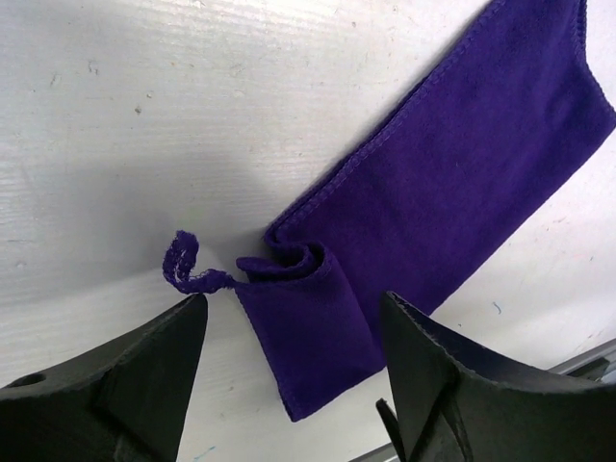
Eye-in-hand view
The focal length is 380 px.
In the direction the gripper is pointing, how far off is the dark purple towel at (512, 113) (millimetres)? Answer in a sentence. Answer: The forward distance from the fingertips along the gripper's pointing direction to the dark purple towel at (512, 113) is 119 mm.
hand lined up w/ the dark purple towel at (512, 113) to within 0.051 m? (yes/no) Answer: No.
